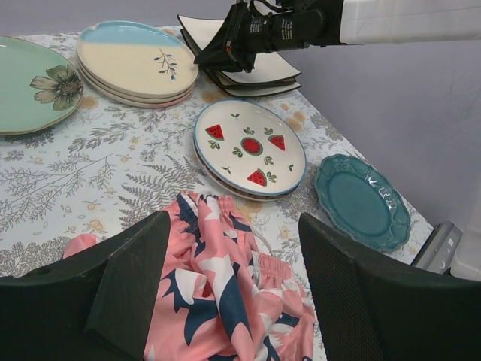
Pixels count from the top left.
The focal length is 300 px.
Prompt: Along the approach direction, how far must the gripper still advance to reach the cream plate at (246, 144)? Use a full sentence.
Response: The cream plate at (246, 144) lies ahead of the gripper tips, along the gripper axis, by 299 millimetres.

Prompt: State the distance between the gripper fingertips and the pink cloth at (231, 302). Use a full sentence.
Response: The pink cloth at (231, 302) sits 140 millimetres from the gripper's fingertips.

Prompt: sideways move needed to align with the cream plate at (246, 144)? Use a full sentence.
Response: The left/right displacement of the cream plate at (246, 144) relative to the tool tip is 20 millimetres to the right.

Prompt: Moving forward 100 millimetres along where it's aimed, does the hand stay short of the floral table cover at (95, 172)?
Response: yes

Prompt: What lateral offset separates the floral table cover from the gripper's fingertips? Use a full sentence.
Response: Measured left/right from the fingertips, the floral table cover sits 190 millimetres to the left.

